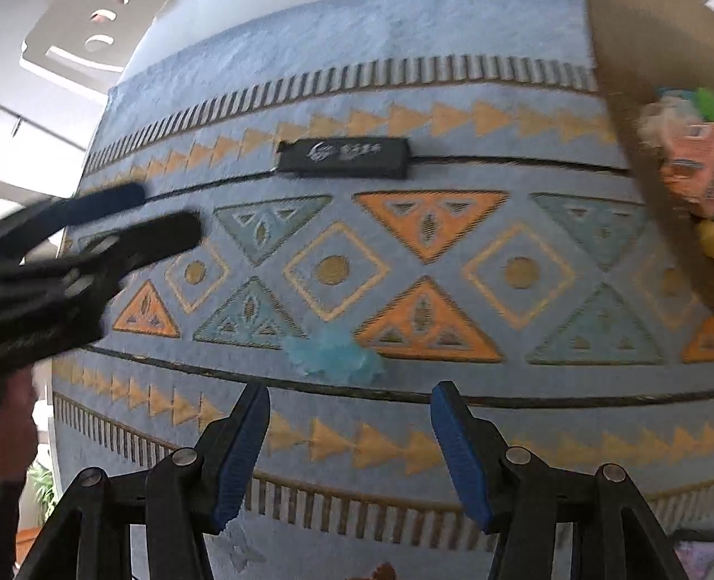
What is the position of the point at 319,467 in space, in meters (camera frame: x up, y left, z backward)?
(-0.097, 0.020, -0.170)

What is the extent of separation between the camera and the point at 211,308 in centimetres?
20.4

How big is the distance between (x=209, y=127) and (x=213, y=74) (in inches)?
2.68

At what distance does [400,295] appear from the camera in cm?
17.4

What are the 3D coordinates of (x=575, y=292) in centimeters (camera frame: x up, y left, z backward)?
(0.0, -11.1, -15.0)

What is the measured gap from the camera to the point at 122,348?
225 millimetres

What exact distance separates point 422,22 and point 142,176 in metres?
0.264

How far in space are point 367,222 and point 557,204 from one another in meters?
0.107

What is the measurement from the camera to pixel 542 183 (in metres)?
0.162

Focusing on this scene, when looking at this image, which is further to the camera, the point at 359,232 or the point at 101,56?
the point at 101,56

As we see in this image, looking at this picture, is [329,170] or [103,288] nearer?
[103,288]

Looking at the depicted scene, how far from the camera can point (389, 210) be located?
183mm

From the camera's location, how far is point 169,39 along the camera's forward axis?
29.6cm

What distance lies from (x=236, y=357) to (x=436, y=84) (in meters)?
0.212

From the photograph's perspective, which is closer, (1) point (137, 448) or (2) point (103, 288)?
(2) point (103, 288)

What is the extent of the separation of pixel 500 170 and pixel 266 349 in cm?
16.6

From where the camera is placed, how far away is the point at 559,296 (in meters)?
0.152

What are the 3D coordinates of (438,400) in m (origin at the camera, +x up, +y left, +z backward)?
(-0.036, -0.027, -0.107)

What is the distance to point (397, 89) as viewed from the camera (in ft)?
0.635

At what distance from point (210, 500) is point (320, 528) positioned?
136 millimetres

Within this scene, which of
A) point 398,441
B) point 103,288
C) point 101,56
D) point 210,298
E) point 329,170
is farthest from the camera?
point 101,56

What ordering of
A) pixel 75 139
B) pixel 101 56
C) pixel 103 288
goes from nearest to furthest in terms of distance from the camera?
pixel 103 288, pixel 101 56, pixel 75 139

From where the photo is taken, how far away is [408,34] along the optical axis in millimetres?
199
